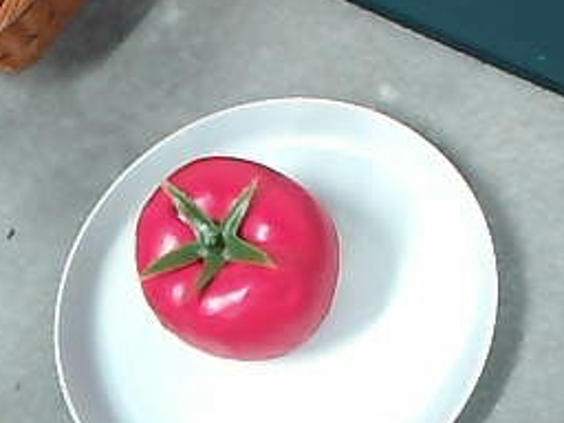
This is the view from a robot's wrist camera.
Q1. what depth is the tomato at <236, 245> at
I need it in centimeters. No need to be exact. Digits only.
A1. 37

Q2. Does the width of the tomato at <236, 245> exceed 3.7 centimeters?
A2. yes

